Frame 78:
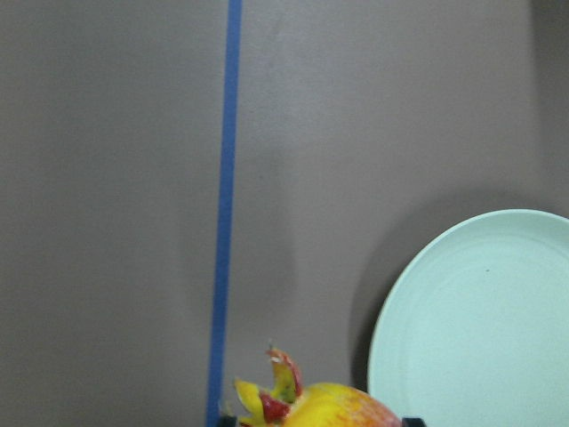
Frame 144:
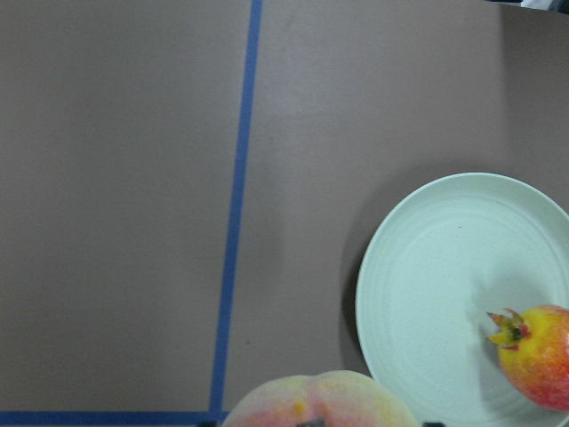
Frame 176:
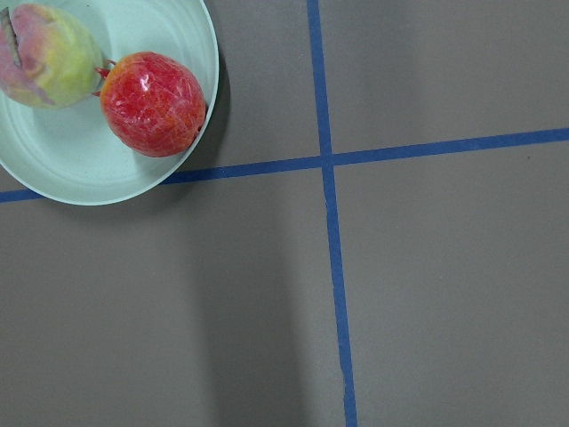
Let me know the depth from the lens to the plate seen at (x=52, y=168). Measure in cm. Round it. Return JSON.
{"value_cm": 37}
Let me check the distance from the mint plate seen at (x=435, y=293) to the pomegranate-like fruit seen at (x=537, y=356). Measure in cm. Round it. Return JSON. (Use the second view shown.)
{"value_cm": 9}
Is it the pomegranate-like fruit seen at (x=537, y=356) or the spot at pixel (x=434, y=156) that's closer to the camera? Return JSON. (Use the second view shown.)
{"value": "pomegranate-like fruit seen at (x=537, y=356)"}
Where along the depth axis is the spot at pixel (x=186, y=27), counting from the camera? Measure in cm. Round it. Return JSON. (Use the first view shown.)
{"value_cm": 30}
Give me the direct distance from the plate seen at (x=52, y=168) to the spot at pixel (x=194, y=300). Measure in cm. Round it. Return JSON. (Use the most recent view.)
{"value_cm": 17}
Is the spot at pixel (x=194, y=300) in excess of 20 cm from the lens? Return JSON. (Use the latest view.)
{"value": true}
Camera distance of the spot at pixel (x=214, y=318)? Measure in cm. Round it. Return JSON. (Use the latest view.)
{"value_cm": 37}
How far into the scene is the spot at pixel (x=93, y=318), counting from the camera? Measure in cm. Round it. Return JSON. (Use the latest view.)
{"value_cm": 39}
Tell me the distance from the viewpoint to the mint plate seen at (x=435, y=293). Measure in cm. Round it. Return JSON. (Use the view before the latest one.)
{"value_cm": 36}
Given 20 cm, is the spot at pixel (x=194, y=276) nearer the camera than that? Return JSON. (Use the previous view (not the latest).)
{"value": false}
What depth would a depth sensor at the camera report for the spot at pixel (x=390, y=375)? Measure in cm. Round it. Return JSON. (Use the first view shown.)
{"value_cm": 28}
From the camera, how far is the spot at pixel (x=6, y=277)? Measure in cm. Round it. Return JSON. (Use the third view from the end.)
{"value_cm": 26}
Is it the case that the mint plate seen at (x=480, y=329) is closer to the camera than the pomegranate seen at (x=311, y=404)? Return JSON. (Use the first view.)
{"value": false}
